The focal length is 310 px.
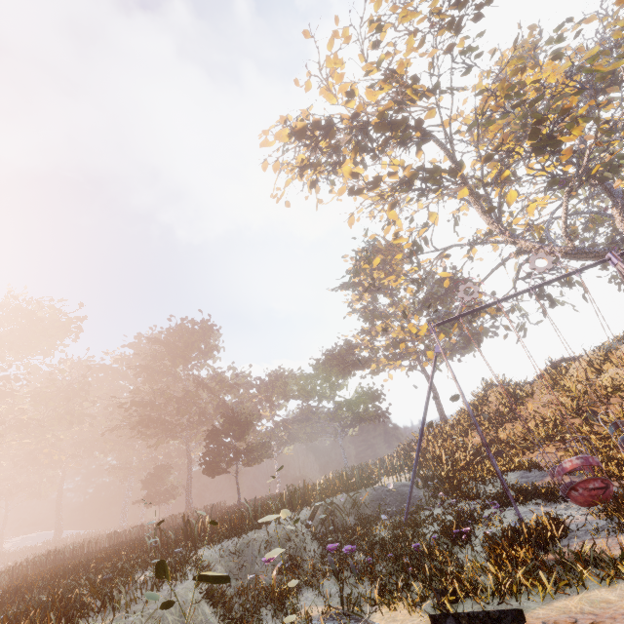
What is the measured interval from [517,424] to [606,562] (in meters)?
18.5

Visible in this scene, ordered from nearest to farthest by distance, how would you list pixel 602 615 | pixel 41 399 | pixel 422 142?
pixel 602 615, pixel 422 142, pixel 41 399

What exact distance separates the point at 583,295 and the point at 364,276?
2803cm

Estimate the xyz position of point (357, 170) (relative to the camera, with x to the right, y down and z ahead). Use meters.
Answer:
(3.96, -12.40, 27.28)

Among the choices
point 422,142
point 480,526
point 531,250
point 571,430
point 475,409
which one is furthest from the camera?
point 475,409

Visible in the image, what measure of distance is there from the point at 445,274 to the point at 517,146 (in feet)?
33.1

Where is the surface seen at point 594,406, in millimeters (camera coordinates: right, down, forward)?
(13959, 4653, 15430)

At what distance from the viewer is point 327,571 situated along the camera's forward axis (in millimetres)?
7727

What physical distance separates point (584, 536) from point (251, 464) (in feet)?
96.5

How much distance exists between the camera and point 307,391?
169 ft

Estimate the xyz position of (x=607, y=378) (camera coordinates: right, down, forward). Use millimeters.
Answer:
(14664, 3310, 15461)

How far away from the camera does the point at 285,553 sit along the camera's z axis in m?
9.93

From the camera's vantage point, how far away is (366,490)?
1448 cm

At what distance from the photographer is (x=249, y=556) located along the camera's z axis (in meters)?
9.88

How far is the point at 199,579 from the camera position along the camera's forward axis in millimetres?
3502

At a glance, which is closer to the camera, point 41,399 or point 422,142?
point 422,142

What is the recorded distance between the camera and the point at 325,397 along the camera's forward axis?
49031 millimetres

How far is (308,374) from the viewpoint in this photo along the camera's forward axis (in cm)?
4812

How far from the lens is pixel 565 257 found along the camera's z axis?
67.6ft

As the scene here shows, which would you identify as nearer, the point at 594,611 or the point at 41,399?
the point at 594,611

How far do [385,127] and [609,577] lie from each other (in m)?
20.6

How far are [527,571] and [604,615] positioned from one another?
1.49 m

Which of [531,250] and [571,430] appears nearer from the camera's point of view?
[571,430]
